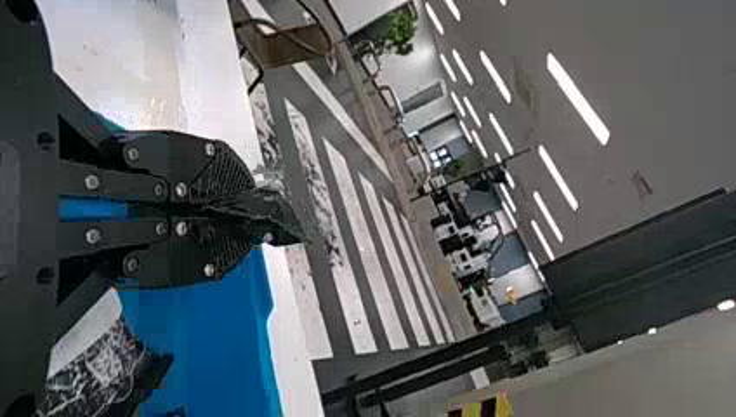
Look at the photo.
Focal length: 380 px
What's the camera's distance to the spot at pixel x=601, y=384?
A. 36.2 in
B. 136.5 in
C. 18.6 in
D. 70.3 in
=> D
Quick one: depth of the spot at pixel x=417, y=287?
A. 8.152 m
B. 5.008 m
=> B
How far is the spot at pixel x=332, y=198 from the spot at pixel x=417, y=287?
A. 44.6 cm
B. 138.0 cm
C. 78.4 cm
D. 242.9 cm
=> D
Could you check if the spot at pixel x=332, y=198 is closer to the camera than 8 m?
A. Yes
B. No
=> A
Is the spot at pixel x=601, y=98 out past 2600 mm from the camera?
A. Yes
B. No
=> A
